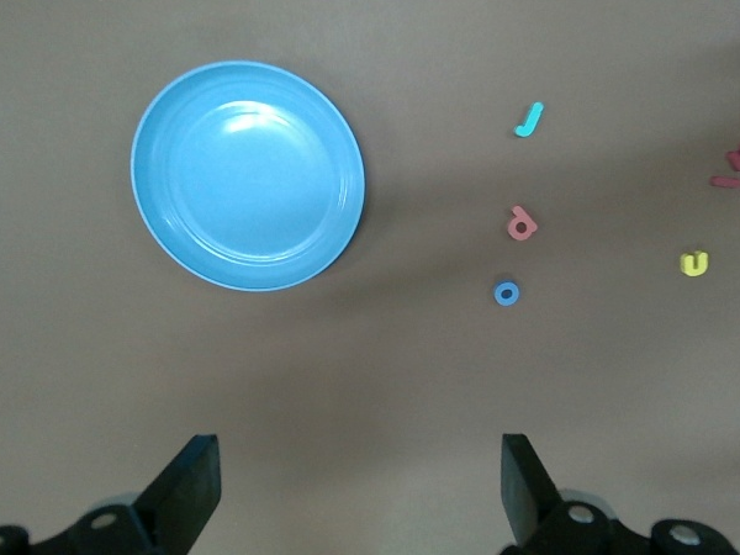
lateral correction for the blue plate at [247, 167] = left
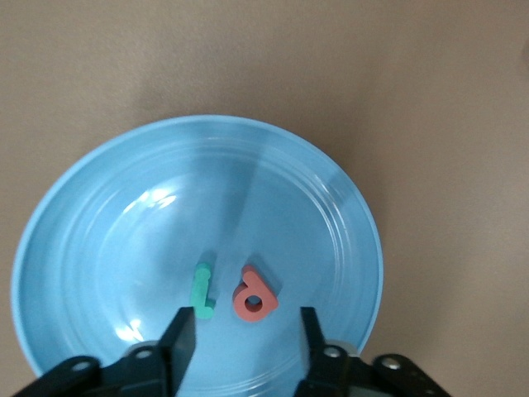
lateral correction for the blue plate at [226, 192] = left
